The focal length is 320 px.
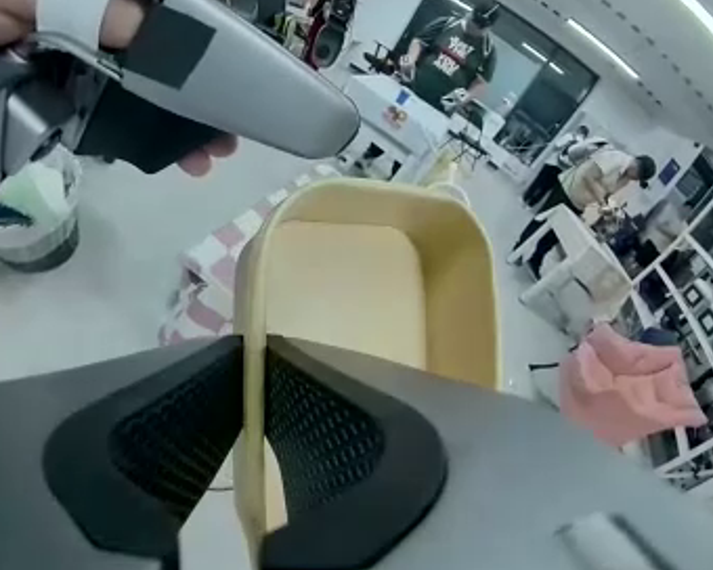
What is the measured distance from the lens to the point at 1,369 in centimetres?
58.3

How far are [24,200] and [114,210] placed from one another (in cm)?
63.9

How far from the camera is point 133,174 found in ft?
3.841

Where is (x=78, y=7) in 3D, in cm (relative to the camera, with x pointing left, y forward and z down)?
(7.6, 4.3, -7.6)

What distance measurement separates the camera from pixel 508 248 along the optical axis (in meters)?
3.451

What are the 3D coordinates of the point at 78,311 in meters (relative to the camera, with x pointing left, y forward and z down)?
(0.884, 0.812, 0.152)

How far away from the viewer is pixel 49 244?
663mm

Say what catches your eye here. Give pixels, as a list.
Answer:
- container (380, 286)

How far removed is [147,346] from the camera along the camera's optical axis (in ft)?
3.072

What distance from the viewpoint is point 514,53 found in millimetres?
4469

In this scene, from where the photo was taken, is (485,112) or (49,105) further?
(485,112)

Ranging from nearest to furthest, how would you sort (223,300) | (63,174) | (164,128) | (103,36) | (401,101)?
(103,36) < (164,128) < (223,300) < (63,174) < (401,101)

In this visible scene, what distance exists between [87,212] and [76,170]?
1.369 feet

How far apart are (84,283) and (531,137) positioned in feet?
21.503

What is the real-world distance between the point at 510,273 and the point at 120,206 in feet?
10.428

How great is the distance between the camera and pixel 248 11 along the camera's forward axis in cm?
199.0

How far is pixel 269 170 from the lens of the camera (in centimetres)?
181.1

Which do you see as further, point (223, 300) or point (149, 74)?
point (223, 300)
